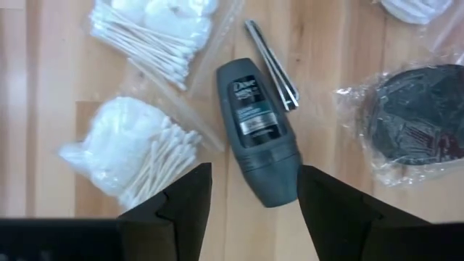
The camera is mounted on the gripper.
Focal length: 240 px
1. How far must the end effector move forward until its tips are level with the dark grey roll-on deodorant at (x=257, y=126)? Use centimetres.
5.3 centimetres
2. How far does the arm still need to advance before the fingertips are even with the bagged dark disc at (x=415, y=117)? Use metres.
0.078 metres
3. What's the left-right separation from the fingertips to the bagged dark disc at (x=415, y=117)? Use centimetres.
Right by 13.1 centimetres
